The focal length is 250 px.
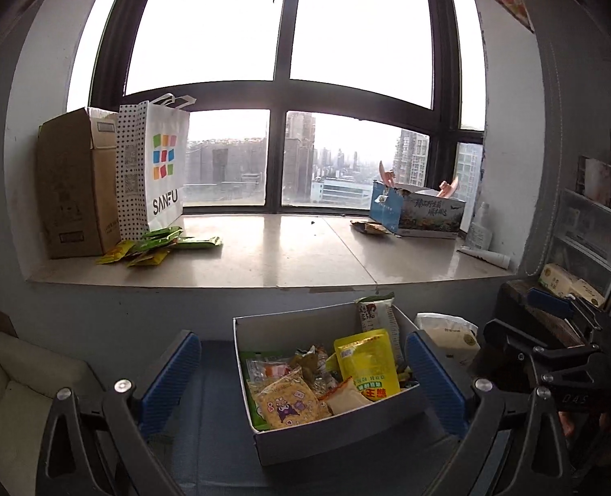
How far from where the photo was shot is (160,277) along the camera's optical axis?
1.456 ft

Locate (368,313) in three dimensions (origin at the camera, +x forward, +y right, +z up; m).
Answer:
(0.416, 0.110, -0.115)

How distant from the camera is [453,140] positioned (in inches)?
35.65

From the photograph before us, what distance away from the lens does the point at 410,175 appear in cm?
103.3

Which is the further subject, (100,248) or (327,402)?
(100,248)

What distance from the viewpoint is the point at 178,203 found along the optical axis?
2.735 feet

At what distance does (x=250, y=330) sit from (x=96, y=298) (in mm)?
362

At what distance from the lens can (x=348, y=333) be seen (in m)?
0.455

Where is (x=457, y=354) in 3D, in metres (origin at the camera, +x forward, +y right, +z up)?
(0.391, 0.299, -0.205)

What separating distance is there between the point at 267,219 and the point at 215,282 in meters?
0.452

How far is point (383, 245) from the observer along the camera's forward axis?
0.712 m

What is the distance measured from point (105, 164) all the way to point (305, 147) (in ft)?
2.321

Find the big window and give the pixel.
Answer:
[285,142]

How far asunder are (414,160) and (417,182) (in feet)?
0.347

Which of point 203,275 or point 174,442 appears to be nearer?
point 174,442

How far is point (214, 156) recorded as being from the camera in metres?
0.870

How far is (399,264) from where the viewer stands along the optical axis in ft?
1.966
